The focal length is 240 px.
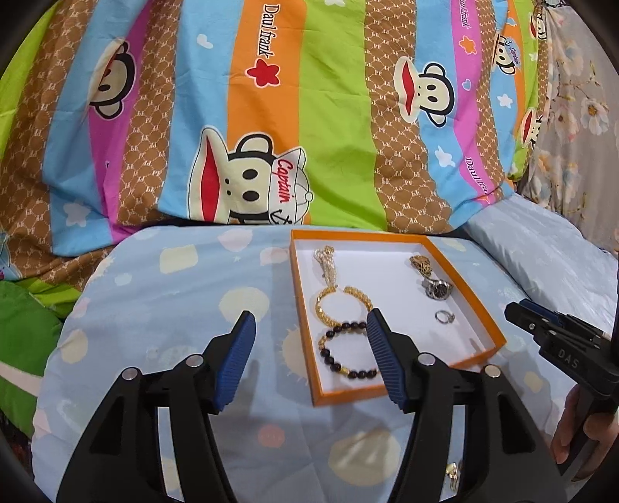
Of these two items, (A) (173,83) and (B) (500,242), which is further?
(B) (500,242)

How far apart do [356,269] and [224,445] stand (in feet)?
0.79

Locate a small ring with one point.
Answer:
[443,316]

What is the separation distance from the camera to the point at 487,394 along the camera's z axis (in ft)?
0.16

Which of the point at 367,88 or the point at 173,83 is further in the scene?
the point at 367,88

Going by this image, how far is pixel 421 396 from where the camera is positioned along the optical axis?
0.195ft

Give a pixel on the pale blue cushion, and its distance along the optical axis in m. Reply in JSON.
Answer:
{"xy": [175, 302], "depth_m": 0.212}

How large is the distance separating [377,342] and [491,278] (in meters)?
0.35

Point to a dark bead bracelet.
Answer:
(349, 351)

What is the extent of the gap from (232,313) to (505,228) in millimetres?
552

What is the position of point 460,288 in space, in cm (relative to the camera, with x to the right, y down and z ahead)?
(19.3, 4.7, 25.8)

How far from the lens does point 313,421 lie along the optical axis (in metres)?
0.14

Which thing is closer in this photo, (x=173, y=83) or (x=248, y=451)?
(x=248, y=451)

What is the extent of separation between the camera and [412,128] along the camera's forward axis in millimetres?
457

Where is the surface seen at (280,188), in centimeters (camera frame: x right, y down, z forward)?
(-4.9, -10.6, 39.0)

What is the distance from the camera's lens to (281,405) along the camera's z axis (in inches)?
5.99

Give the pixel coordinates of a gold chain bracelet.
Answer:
(342, 305)

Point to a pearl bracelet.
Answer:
(327, 262)

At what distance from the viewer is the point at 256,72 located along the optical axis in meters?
0.34

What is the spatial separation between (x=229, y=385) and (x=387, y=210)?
40.4 cm

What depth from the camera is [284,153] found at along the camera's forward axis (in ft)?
1.28

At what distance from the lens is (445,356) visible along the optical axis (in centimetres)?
19.8
